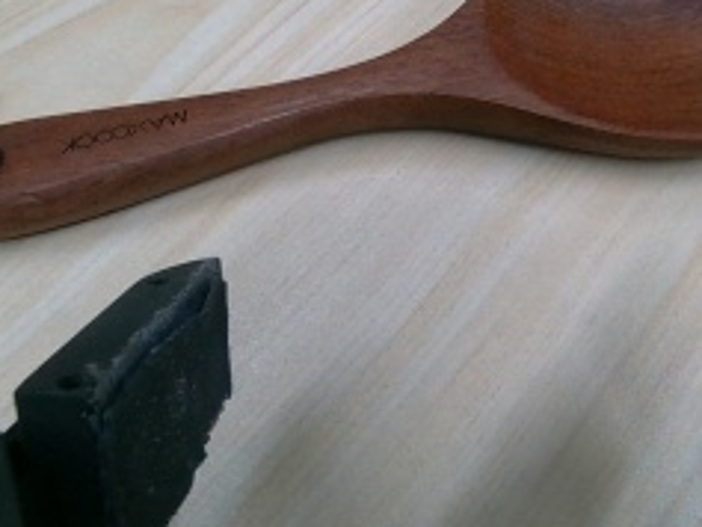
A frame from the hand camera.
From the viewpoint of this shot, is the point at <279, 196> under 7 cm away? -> No
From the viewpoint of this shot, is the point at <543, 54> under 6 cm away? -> No
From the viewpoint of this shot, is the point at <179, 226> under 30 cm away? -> Yes
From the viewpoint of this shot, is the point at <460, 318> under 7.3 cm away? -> No
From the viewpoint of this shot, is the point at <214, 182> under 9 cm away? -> No
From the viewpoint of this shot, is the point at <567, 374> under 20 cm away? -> Yes
